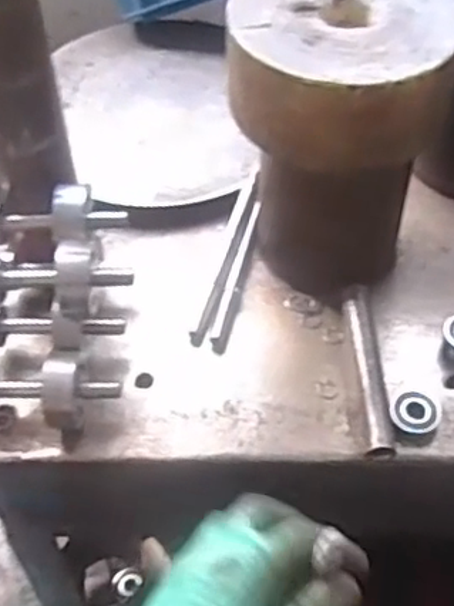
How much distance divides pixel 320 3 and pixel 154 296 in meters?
0.26

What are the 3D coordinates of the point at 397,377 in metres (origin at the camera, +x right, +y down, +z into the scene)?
(0.126, 0.055, 0.609)

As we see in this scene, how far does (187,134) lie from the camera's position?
74.6 centimetres

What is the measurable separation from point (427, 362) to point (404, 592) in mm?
392

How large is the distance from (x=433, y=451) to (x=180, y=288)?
231 mm

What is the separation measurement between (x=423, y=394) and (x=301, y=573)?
20.3 centimetres

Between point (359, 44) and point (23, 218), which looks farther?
point (23, 218)

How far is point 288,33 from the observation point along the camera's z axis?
1.647ft

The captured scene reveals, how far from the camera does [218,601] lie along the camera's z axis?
397 mm

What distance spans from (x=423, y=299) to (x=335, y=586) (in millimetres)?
290

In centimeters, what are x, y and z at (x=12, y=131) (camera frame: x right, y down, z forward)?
(-14.4, -11.5, 56.3)

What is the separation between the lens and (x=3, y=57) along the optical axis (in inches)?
20.53

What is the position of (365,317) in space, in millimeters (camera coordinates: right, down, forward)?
(103, 11, 615)

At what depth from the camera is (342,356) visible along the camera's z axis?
614mm

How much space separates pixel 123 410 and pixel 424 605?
0.49 meters

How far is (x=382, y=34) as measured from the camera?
1.624 ft

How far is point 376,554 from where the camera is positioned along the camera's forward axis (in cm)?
91.6

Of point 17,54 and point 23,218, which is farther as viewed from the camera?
point 23,218

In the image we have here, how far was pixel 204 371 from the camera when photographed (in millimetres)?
612

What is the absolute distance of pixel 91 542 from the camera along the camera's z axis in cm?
87.7
